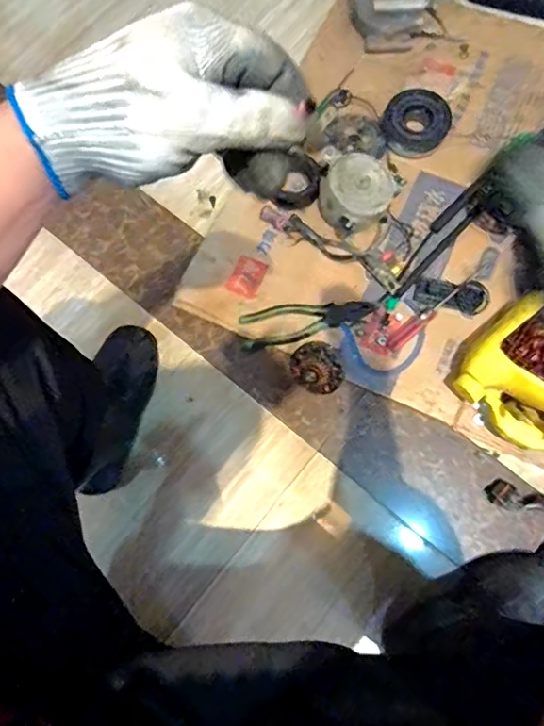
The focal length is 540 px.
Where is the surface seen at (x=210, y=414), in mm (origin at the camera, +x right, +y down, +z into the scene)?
(-91, 76, 800)

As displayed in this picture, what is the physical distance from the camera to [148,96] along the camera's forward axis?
24.4 centimetres

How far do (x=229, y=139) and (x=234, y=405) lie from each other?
56.2 cm

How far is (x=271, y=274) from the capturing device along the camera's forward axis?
823 mm

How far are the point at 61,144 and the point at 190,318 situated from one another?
1.923 feet

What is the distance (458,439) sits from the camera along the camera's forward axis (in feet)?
2.546

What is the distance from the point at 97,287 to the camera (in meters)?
0.862

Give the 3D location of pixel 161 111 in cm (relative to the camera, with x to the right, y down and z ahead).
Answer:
(-5.0, -11.5, 24.7)

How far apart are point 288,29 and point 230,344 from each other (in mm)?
615

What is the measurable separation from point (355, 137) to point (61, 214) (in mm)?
504

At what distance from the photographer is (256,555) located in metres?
0.760

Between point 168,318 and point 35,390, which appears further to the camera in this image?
point 168,318

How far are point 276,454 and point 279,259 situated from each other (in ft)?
0.972

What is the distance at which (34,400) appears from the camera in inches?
16.36

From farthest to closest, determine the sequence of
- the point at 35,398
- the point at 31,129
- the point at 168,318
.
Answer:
1. the point at 168,318
2. the point at 35,398
3. the point at 31,129

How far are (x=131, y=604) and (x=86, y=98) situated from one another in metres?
0.682

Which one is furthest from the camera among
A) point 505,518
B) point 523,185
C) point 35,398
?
point 505,518

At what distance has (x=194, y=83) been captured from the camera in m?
0.249

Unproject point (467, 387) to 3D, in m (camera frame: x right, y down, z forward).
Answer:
(0.261, 0.032, 0.721)

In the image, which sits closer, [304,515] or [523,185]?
[523,185]

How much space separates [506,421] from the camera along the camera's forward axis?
2.326 ft

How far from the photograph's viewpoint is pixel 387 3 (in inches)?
33.75

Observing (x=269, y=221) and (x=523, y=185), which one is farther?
(x=269, y=221)
